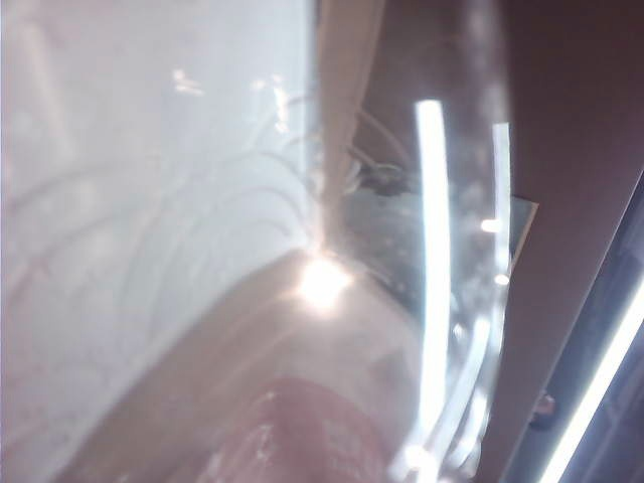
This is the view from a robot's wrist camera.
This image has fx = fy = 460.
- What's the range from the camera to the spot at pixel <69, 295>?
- 34.6 centimeters
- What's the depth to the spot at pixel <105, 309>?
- 36.5 centimeters
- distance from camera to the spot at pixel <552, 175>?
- 49.2 centimeters
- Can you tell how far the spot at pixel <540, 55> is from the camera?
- 45.9 centimeters
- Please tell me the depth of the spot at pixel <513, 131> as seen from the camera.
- 48.6 centimeters
